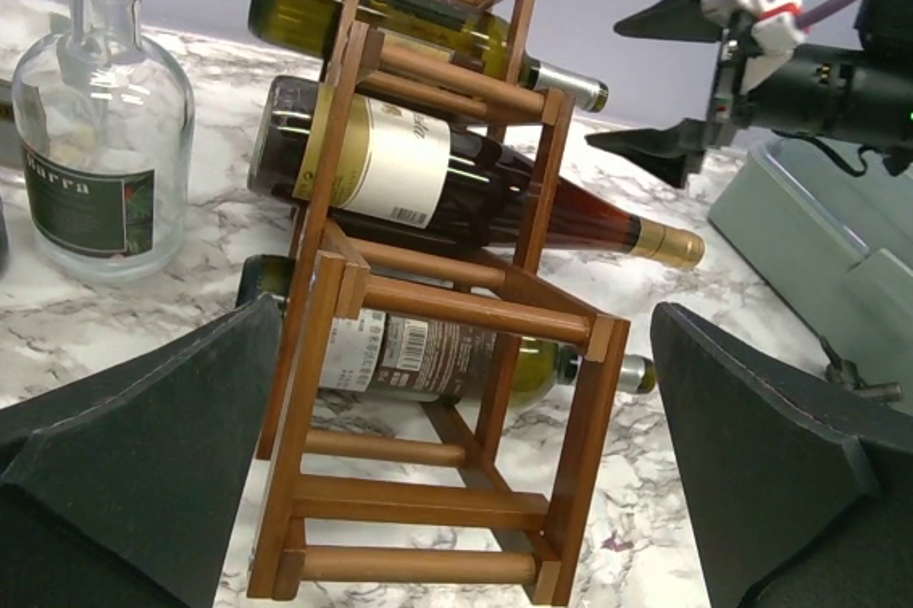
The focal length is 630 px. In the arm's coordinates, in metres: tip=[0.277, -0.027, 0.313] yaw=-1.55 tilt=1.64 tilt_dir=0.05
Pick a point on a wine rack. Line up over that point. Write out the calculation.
Wine rack: pixel (539, 531)
Where the gripper would land: (332, 523)
Error right in the image ≈ 0.090 m
Error up in the image ≈ 0.008 m
Image right, in the arm's axes = (cos(yaw), sin(yaw)) = (cos(-1.55), sin(-1.55)) = (0.021, -1.000)
Image up, in the arm's axes = (-sin(yaw), cos(yaw)) = (1.000, 0.021)
Move = error right × image right + error up × image up = 0.090 × (0.021, -1.000) + 0.008 × (1.000, 0.021) = (0.010, -0.090) m
New position = tip + move = (0.277, -0.027) + (0.010, -0.090) = (0.287, -0.117) m
Distance to move = √(0.010² + (-0.090)²) = 0.091 m
Lined up to begin with (within 0.02 m)? 0.091 ≥ 0.02, so no
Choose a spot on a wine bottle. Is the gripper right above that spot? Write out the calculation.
Wine bottle: pixel (420, 173)
Where the gripper would land: (332, 523)
Error right in the image ≈ 0.014 m
Error up in the image ≈ 0.191 m
Image right, in the arm's axes = (cos(yaw), sin(yaw)) = (cos(-1.55), sin(-1.55)) = (0.021, -1.000)
Image up, in the arm's axes = (-sin(yaw), cos(yaw)) = (1.000, 0.021)
Move = error right × image right + error up × image up = 0.014 × (0.021, -1.000) + 0.191 × (1.000, 0.021) = (0.191, -0.010) m
New position = tip + move = (0.277, -0.027) + (0.191, -0.010) = (0.468, -0.037) m
Distance to move = √(0.191² + (-0.010)²) = 0.191 m
Lined up (within 0.02 m)? 0.191 ≥ 0.02, so no
